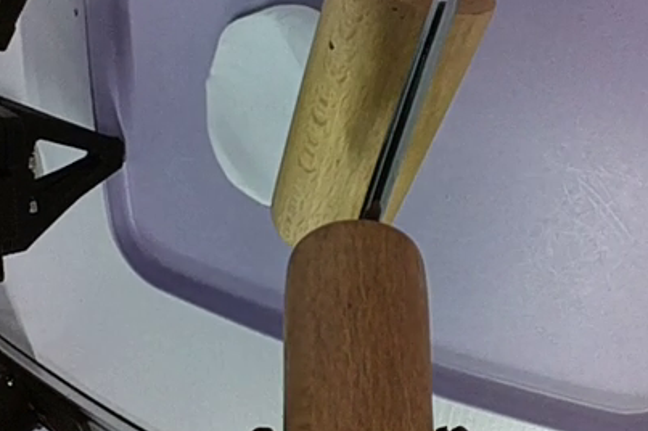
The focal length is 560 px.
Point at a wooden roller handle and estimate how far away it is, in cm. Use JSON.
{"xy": [357, 336], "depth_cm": 8.4}
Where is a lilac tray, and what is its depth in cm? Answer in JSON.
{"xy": [597, 213], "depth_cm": 18.9}
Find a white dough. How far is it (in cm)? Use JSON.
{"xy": [261, 55], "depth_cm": 22.0}
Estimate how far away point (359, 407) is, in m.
0.08
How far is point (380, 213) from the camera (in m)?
0.11
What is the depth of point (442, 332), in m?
0.23
